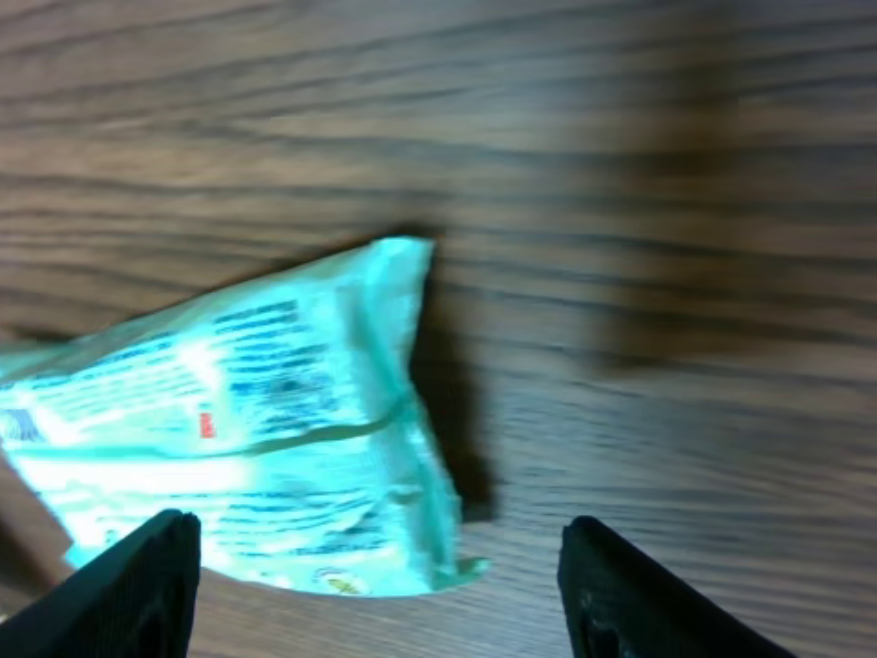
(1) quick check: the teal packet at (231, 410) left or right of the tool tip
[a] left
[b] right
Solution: a
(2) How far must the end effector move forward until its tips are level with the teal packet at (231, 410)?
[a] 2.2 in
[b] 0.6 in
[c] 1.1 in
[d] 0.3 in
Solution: c
